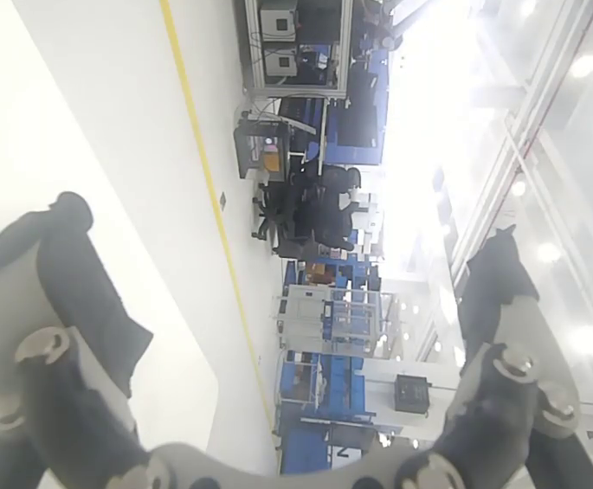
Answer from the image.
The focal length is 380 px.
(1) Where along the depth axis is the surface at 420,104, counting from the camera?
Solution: Approx. 657 cm.
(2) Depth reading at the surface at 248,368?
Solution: Approx. 441 cm.
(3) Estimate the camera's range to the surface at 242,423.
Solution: Approx. 432 cm.
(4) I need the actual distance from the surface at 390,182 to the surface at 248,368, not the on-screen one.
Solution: Approx. 429 cm.
